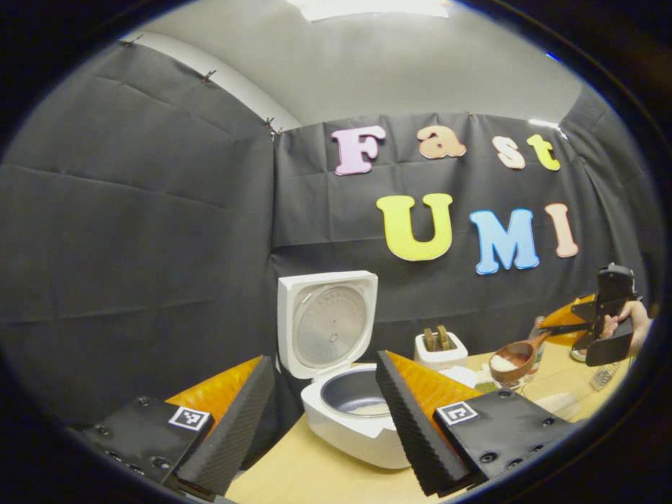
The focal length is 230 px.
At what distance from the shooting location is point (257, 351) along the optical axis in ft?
3.093

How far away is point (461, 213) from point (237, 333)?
3.789 feet

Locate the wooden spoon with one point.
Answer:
(508, 362)

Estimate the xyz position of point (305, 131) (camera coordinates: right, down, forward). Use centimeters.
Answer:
(-18.0, -87.0, 125.9)

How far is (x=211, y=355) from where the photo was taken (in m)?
0.706

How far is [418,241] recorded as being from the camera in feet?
3.156

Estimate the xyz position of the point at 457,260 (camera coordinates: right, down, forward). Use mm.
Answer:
(529, 40, 898)

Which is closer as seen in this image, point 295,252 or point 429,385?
point 429,385

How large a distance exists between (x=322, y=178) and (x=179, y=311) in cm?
96.5

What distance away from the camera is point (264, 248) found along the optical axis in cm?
111.1

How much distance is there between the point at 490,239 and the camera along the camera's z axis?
85.7 cm

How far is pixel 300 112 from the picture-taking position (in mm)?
2497

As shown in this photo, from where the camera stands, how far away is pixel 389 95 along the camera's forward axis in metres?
2.042

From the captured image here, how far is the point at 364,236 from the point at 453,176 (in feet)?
1.831

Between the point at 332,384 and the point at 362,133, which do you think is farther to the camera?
the point at 362,133

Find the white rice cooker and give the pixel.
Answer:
[359,433]

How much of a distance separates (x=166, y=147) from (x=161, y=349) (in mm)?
806

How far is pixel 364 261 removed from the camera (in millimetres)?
1010

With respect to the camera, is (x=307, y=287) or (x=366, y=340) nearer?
(x=307, y=287)
